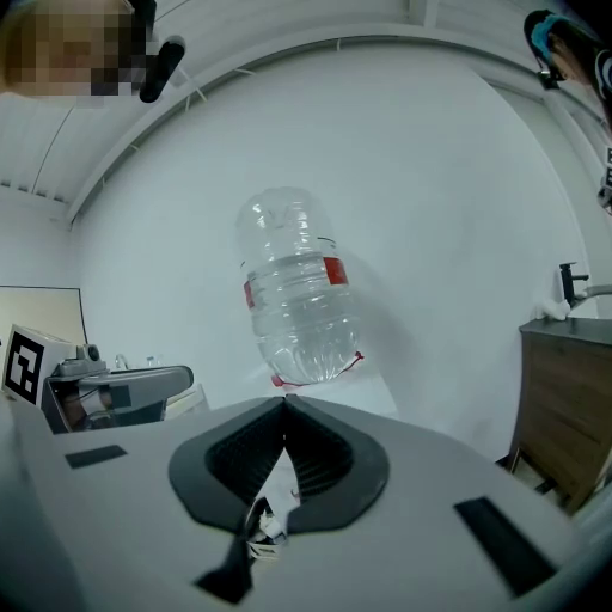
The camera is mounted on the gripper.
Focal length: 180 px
Across, is the bottle near <299, 293> bigger than 10 cm? True or false?
True
What is the depth value of the bottle near <299, 293>? Measure in cm. Number only.
33.4
